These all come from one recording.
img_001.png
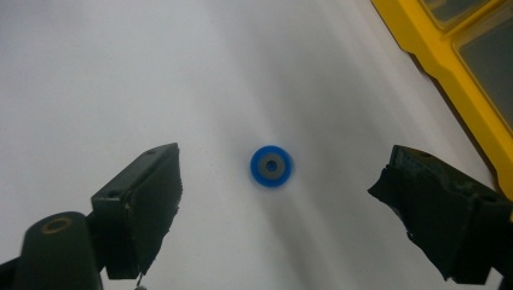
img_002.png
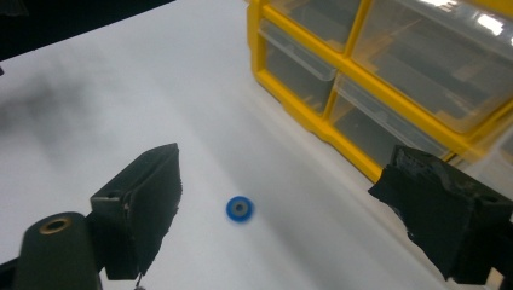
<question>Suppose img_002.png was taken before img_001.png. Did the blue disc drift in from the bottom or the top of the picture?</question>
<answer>the bottom</answer>
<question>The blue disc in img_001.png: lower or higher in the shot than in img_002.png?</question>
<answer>higher</answer>
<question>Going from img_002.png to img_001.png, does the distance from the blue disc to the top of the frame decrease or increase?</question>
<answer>decrease</answer>
